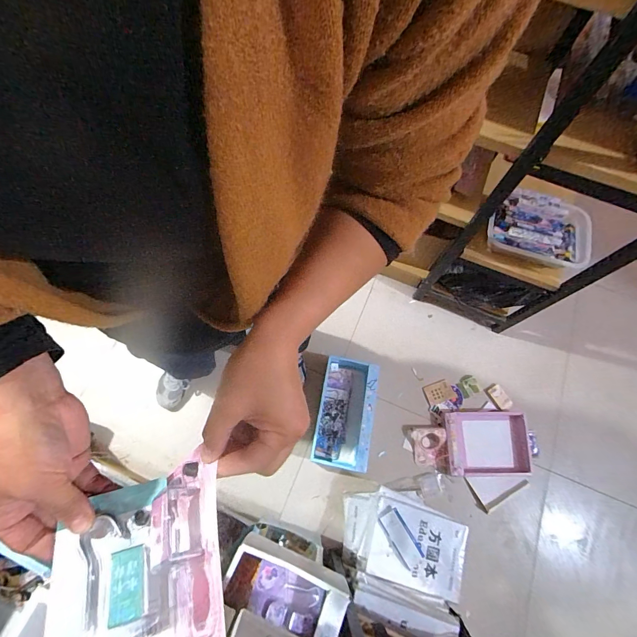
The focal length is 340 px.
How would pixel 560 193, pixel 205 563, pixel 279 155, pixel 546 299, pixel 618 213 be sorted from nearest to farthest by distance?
pixel 279 155 < pixel 205 563 < pixel 618 213 < pixel 560 193 < pixel 546 299

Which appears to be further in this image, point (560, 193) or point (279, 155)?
point (560, 193)

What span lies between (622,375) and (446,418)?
2.034 ft

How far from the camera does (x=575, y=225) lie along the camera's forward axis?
916 mm

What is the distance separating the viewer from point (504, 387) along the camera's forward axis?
115.6 centimetres

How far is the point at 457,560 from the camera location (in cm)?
91.0

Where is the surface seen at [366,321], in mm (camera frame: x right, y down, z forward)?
(180, 10, 1258)

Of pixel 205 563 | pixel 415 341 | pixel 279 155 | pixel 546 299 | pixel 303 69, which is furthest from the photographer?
pixel 415 341

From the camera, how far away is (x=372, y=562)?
0.911 meters

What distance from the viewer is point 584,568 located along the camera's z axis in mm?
1027

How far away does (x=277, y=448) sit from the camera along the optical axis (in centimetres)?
24.8

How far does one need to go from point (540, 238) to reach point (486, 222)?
0.145 metres

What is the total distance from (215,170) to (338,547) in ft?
3.637

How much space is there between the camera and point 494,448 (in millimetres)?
1092

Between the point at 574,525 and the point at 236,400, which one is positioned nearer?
the point at 236,400

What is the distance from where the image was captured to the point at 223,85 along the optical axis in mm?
147

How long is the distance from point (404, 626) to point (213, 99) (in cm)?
102.9

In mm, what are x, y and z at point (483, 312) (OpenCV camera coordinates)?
(575, -22, 1175)

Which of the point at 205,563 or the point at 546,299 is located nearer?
the point at 205,563

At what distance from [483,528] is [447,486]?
0.161 meters

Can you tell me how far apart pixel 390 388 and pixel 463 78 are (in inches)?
42.37

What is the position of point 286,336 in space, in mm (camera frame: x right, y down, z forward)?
(-25, 14, 270)

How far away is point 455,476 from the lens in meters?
1.067
